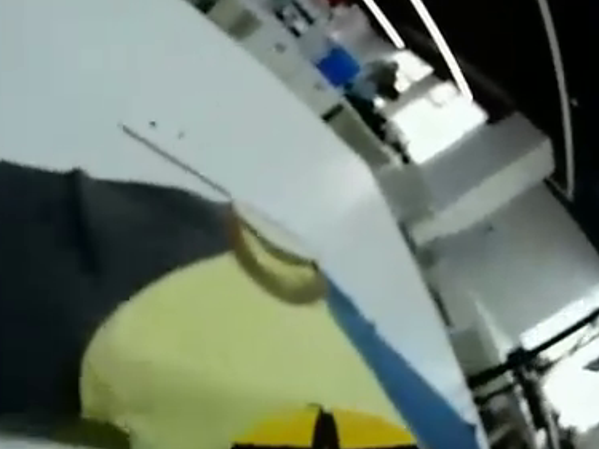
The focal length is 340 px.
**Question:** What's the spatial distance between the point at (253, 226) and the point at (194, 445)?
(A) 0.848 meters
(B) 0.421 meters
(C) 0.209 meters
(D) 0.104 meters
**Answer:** C

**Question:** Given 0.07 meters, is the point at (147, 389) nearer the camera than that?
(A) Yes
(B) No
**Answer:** B

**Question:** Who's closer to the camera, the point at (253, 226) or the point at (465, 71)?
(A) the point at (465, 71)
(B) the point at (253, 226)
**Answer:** B

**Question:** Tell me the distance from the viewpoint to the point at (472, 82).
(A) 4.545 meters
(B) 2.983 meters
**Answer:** A

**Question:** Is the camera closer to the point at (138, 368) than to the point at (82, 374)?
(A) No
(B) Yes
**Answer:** A

